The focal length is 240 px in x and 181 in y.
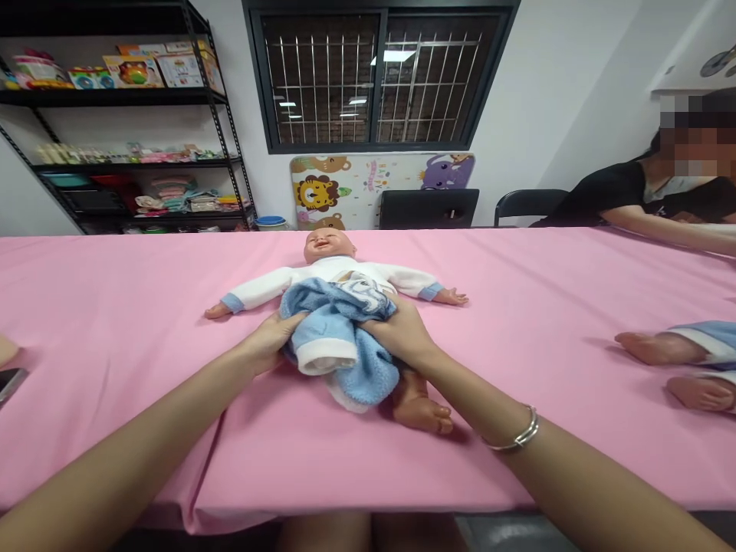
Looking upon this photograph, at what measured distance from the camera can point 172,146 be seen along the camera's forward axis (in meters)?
1.66

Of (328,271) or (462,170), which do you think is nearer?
(328,271)

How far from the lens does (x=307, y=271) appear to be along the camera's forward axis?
43.4 cm

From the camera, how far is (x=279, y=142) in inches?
72.01

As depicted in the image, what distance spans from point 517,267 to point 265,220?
1.96 meters

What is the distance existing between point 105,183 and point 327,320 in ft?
8.58

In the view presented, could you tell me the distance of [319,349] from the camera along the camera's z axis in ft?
0.73

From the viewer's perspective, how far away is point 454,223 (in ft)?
8.28

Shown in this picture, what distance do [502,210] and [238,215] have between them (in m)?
1.85

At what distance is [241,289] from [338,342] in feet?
0.83

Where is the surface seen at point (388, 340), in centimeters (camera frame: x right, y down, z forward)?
(1.9, 8.9, 26.1)

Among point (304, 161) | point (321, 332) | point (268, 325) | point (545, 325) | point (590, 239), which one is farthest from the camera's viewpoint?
point (304, 161)

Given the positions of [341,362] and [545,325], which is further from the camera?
[545,325]

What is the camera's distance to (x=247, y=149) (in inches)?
70.92

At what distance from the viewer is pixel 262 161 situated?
1873mm

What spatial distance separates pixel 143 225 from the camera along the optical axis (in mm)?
1925

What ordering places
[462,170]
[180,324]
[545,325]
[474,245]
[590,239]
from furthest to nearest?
[462,170]
[590,239]
[474,245]
[545,325]
[180,324]

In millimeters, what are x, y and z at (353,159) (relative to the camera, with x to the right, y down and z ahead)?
(-131, -1268, 2010)

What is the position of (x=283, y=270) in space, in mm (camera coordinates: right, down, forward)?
(-158, -12, 430)

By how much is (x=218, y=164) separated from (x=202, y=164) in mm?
117

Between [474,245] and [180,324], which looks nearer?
[180,324]

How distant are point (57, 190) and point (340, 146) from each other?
90.93 inches

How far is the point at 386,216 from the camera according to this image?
2367 millimetres
